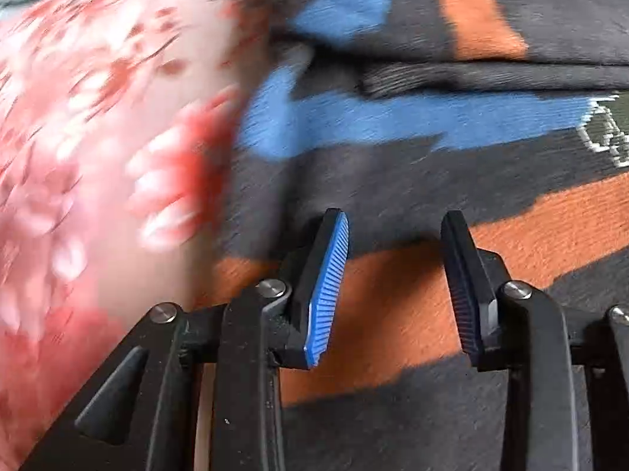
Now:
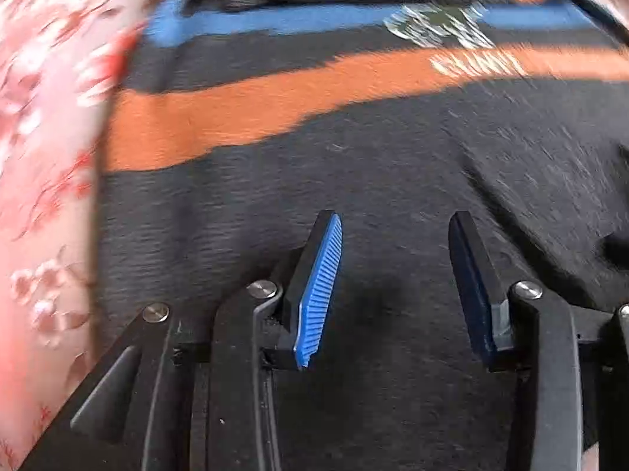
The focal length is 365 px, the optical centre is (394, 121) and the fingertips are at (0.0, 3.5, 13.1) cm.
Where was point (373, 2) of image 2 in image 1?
[552, 89]
